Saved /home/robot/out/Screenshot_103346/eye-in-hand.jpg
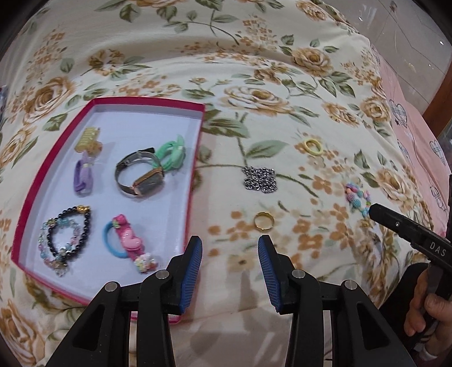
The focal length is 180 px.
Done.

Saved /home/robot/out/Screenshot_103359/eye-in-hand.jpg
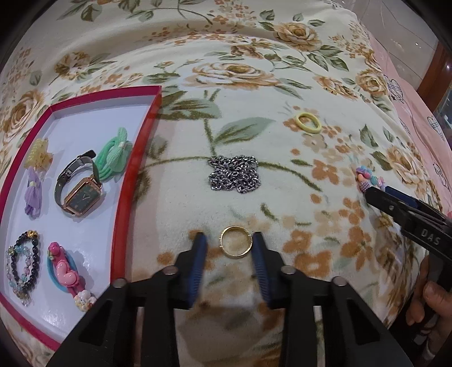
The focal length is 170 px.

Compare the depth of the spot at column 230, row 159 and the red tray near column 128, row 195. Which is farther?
The spot at column 230, row 159.
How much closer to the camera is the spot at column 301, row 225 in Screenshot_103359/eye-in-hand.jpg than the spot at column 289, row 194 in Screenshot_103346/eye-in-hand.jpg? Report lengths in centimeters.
9.2 centimetres.
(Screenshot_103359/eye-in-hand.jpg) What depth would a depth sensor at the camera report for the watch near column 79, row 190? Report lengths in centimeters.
About 10.0 centimetres.
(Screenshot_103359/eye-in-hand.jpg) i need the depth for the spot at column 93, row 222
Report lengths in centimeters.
About 11.4 centimetres.
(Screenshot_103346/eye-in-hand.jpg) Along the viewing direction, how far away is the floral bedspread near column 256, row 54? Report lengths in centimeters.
About 47.1 centimetres.
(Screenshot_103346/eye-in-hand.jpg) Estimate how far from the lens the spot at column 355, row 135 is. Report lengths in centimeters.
About 36.5 centimetres.
